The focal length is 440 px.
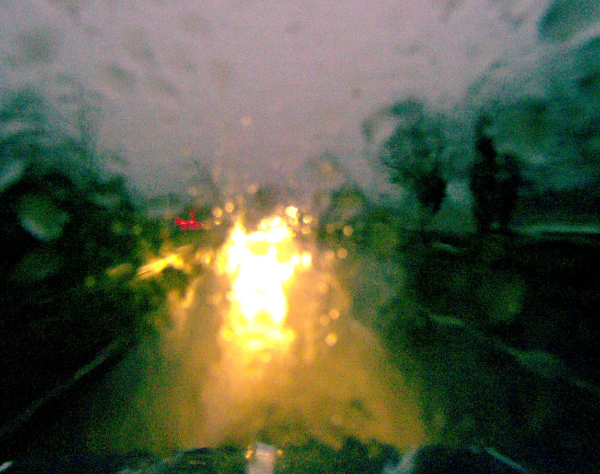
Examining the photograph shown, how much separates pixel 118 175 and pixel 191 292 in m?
36.3

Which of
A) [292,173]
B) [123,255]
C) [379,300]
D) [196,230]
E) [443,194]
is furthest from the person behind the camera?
[196,230]

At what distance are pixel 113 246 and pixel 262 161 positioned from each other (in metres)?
28.3

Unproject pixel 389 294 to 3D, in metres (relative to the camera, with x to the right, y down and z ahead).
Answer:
(1.87, 1.21, 9.55)

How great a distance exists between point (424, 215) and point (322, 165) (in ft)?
34.4

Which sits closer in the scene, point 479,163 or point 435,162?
point 479,163

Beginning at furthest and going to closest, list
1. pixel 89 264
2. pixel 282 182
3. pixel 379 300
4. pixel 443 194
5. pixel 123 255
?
pixel 282 182 > pixel 443 194 > pixel 123 255 > pixel 89 264 > pixel 379 300

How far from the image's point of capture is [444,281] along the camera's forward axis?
1123 centimetres

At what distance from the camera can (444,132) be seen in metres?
40.4

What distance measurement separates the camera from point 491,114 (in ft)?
122

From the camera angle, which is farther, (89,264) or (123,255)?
(123,255)

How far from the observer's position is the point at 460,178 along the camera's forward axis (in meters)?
37.3

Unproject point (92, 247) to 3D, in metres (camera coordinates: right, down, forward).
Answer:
(-11.37, 0.59, 22.91)

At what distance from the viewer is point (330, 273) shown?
547 inches

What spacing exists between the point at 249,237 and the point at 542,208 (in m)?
26.1

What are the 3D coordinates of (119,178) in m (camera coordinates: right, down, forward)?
(-20.19, -6.47, 46.87)

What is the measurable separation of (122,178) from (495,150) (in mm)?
36728

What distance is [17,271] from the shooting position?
18.5 m

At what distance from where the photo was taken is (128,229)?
27.9 meters

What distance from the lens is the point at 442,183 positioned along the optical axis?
42.7m

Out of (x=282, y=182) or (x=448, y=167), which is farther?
(x=282, y=182)

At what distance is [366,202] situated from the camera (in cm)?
6633

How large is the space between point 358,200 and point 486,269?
5403 cm
